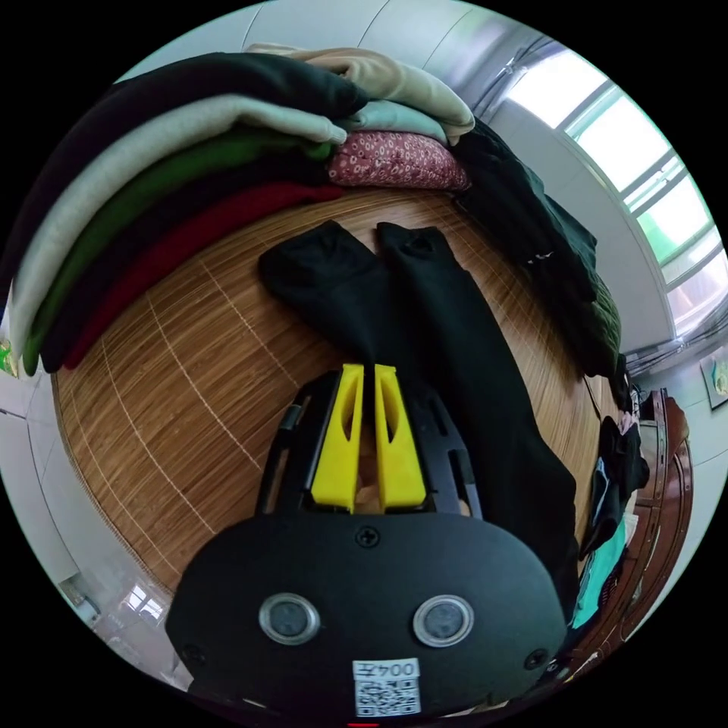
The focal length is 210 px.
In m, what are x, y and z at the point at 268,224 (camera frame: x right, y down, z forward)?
(-0.136, -0.202, 0.233)

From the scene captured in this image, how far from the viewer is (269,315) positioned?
198 mm

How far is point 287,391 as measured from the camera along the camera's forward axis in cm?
18.4

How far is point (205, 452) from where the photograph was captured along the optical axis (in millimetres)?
146

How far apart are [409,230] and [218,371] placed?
34.1 cm

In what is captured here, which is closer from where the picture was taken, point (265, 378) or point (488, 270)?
point (265, 378)

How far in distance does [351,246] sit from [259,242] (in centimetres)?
11.8

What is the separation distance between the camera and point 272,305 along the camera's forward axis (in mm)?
202

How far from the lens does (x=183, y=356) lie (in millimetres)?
160

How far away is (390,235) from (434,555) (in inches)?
13.58

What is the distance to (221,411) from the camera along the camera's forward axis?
161 millimetres

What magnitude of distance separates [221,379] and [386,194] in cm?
42.3

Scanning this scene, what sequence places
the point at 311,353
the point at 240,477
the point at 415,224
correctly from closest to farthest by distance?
the point at 240,477 < the point at 311,353 < the point at 415,224

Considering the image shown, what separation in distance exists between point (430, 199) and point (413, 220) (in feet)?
0.43

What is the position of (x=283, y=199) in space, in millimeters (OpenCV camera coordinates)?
(-114, -234, 220)

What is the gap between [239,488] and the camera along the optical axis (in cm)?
14.7

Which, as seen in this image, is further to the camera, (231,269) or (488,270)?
(488,270)

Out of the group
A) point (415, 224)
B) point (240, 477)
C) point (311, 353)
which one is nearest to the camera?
point (240, 477)

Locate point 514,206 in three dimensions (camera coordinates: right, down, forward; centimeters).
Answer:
(32.0, -36.0, 31.2)

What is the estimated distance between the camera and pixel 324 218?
0.866 feet

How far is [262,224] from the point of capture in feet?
0.76

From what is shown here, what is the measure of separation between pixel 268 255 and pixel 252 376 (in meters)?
0.14

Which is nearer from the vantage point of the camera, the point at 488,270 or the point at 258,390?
the point at 258,390
